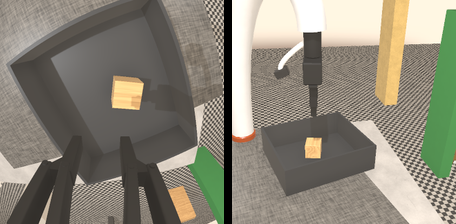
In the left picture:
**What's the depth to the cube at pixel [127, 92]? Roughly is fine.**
10 in

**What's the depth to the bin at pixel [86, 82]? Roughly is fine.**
12 in

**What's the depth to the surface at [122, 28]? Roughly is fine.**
10 in

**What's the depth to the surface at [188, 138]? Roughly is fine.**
12 in

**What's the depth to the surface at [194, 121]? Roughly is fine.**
10 in

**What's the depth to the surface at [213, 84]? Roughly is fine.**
12 in

